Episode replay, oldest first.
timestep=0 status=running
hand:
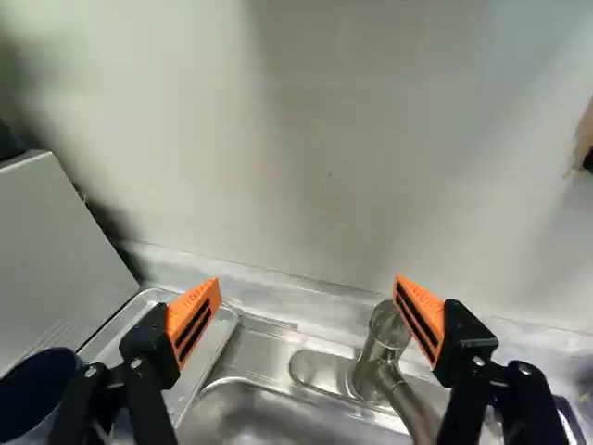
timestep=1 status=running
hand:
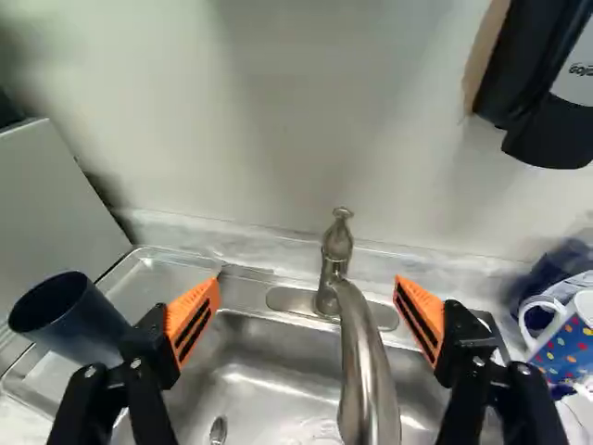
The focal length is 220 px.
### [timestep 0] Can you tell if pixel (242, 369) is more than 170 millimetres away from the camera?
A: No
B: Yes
B

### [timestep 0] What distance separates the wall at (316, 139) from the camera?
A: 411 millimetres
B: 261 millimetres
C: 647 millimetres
B

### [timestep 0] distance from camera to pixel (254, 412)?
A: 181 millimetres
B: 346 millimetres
B

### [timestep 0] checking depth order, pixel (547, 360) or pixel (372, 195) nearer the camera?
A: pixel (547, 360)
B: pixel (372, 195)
B

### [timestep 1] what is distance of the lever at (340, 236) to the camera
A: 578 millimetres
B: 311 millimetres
B

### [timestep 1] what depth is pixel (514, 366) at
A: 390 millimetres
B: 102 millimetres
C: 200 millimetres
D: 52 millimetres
B

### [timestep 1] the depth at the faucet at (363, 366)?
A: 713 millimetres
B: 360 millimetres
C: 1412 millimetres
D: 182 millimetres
D

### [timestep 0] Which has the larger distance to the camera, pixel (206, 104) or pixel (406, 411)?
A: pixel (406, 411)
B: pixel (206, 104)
B

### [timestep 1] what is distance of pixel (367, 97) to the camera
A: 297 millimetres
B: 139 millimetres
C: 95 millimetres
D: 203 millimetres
A

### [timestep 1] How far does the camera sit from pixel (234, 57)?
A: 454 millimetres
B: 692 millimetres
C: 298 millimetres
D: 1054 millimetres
C

